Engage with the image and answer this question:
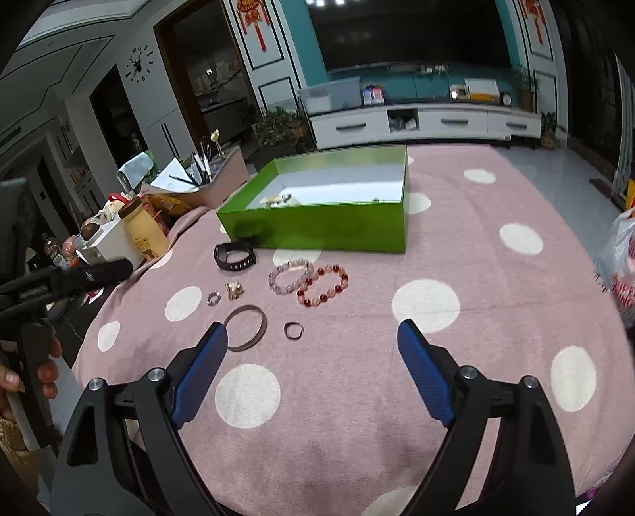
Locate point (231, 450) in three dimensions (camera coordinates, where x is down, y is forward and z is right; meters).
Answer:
(0.173, 0.158, -0.074)

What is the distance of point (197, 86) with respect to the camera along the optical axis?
10.015 ft

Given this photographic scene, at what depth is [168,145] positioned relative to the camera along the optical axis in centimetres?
236.7

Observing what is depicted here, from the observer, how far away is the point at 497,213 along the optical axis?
0.969 ft

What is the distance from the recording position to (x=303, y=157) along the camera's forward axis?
461 millimetres

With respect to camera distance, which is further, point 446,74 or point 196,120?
point 196,120

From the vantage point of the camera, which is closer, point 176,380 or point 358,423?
point 176,380

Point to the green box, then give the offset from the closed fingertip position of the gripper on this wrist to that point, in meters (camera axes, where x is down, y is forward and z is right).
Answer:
(318, 230), offset (-0.071, 0.183, 0.004)

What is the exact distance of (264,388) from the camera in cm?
20.5

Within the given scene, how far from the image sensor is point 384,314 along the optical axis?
0.770ft

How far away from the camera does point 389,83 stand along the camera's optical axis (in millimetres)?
1599

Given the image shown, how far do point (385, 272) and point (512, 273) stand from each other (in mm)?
162

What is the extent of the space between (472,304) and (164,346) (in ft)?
1.233

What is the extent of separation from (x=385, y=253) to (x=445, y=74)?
2127 mm

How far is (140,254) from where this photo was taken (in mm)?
475

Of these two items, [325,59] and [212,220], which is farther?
[325,59]

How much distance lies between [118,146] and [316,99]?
3.389 metres

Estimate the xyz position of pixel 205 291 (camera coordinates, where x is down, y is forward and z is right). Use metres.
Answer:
(0.050, 0.336, -0.162)
